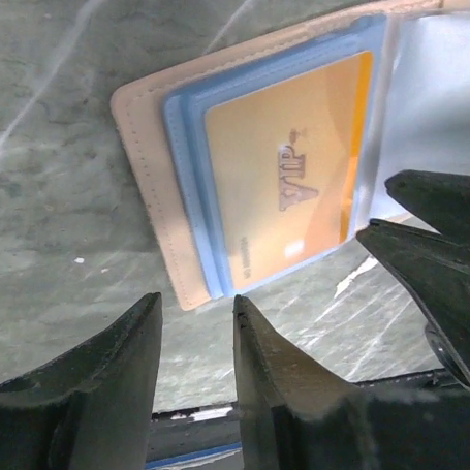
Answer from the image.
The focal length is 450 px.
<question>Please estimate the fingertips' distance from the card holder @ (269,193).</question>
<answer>Approx. 4.4 centimetres</answer>
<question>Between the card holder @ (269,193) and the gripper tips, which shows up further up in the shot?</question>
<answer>The card holder @ (269,193)</answer>
